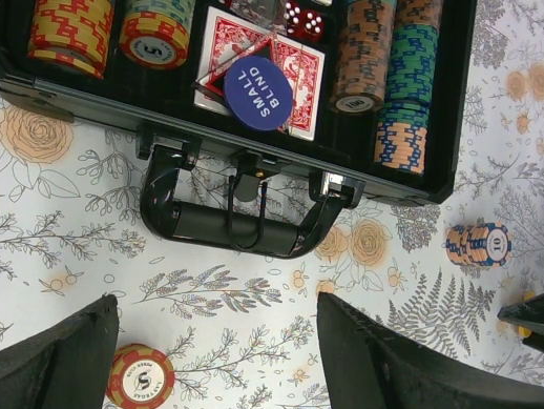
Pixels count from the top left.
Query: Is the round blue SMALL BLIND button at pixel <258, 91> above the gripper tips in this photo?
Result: Yes.
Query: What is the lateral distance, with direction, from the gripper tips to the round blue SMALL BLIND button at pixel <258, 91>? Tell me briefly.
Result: 2.6 centimeters right, roughly.
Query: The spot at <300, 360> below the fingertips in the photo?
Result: Yes.
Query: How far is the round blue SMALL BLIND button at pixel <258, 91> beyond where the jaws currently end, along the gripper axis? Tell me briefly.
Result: Approximately 15.9 centimeters.
